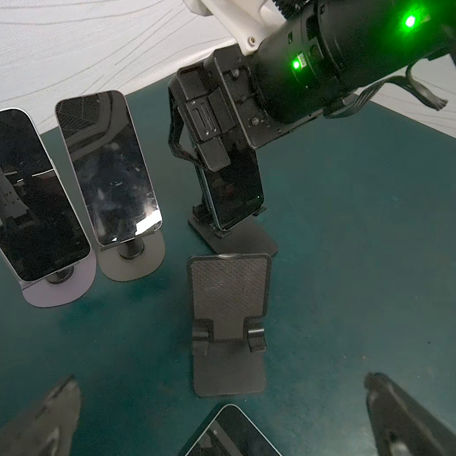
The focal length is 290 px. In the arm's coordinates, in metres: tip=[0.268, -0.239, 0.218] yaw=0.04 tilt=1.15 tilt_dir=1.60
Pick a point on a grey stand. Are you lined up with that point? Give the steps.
Grey stand: at (129, 260)
Where the gripper would land, going straight down: (214, 450)
Error right in the image ≈ -0.107 m
Error up in the image ≈ 0.181 m
Image right, in the arm's axes = (cos(yaw), sin(yaw)) = (cos(0.04), sin(0.04)) = (0.999, 0.040)
Image up, in the arm's axes = (-sin(yaw), cos(yaw)) = (-0.040, 0.999)
Move = error right * image right + error up * image up = -0.107 * (0.999, 0.040) + 0.181 * (-0.040, 0.999) = (-0.114, 0.177) m
Target = tip + move = (0.268, -0.239) + (-0.114, 0.177) = (0.154, -0.062) m
Distance to move = sqrt((-0.114)^2 + 0.177^2) = 0.211 m
Lined up (within 0.02 m)? 0.211 >= 0.02, so no
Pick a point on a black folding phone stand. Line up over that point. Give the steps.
Black folding phone stand: at (228, 278)
Where the gripper would land, going straight down: (214, 450)
Error right in the image ≈ 0.010 m
Error up in the image ≈ 0.101 m
Image right, in the arm's axes = (cos(yaw), sin(yaw)) = (cos(0.04), sin(0.04)) = (0.999, 0.040)
Image up, in the arm's axes = (-sin(yaw), cos(yaw)) = (-0.040, 0.999)
Move = error right * image right + error up * image up = 0.010 * (0.999, 0.040) + 0.101 * (-0.040, 0.999) = (0.006, 0.101) m
Target = tip + move = (0.268, -0.239) + (0.006, 0.101) = (0.274, -0.138) m
Distance to move = sqrt(0.006^2 + 0.101^2) = 0.101 m
Already lined up (within 0.02 m)? 0.101 >= 0.02, so no
